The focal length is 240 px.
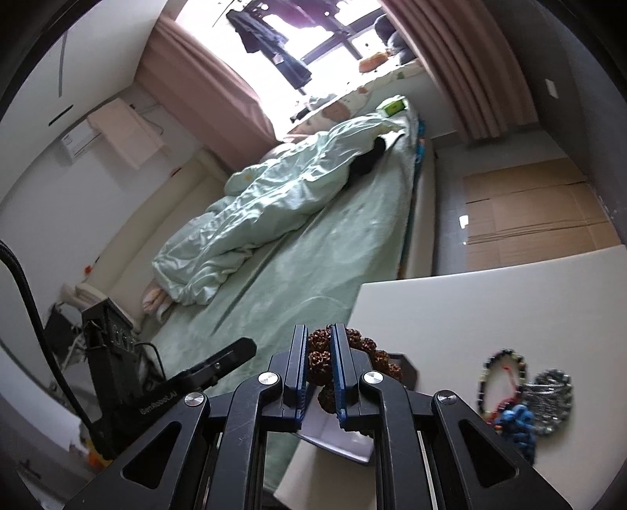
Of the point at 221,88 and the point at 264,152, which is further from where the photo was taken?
the point at 264,152

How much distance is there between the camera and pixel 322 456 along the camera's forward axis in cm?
22.8

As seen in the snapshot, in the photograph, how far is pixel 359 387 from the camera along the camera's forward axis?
0.077 meters

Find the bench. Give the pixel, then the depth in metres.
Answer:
(489, 297), 0.233 metres

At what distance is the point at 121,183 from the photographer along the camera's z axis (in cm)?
154.9

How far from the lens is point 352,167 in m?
0.691

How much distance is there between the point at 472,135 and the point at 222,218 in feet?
5.119

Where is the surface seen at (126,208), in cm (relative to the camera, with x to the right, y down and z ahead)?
(-170.1, -55.3, 161.6)

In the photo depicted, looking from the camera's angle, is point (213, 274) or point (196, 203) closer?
point (213, 274)

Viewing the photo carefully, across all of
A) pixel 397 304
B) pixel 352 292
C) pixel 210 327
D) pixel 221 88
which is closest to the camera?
pixel 397 304

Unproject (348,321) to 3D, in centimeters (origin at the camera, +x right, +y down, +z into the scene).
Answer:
(4.9, 7.8, 36.0)

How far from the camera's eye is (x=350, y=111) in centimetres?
141.0

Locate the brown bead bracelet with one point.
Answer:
(319, 359)

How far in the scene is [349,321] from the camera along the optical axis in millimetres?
358

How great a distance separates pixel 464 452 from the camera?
0.040 metres

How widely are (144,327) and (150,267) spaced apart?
53.1 cm

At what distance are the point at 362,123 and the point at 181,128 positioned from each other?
2302 mm

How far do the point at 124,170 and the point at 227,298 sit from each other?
1976 mm

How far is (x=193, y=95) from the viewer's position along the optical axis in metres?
1.508
